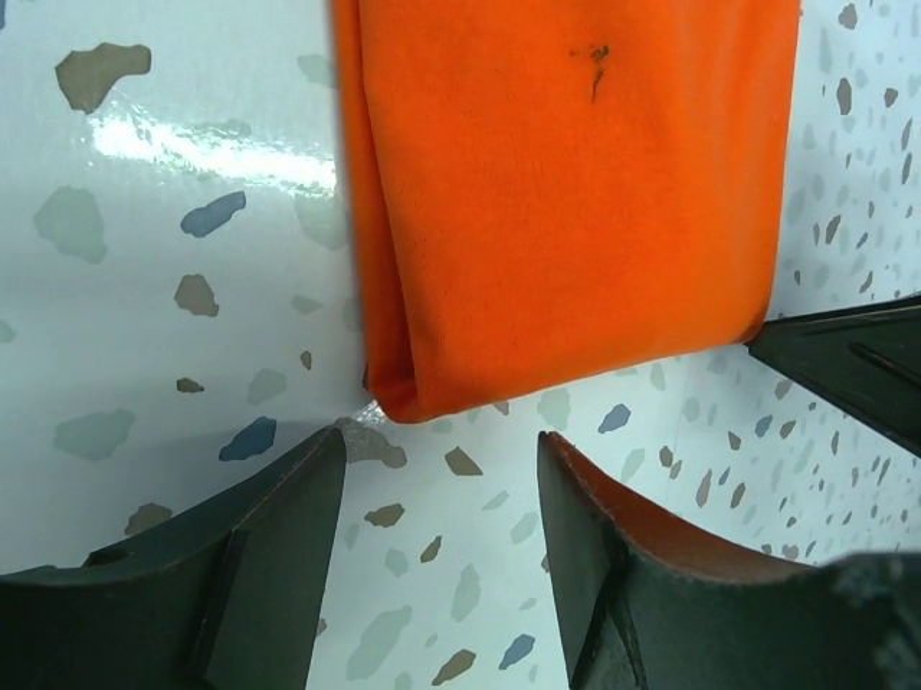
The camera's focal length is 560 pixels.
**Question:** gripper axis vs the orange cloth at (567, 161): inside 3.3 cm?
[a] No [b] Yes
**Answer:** a

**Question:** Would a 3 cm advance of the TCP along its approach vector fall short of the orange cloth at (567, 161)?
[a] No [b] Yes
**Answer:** b

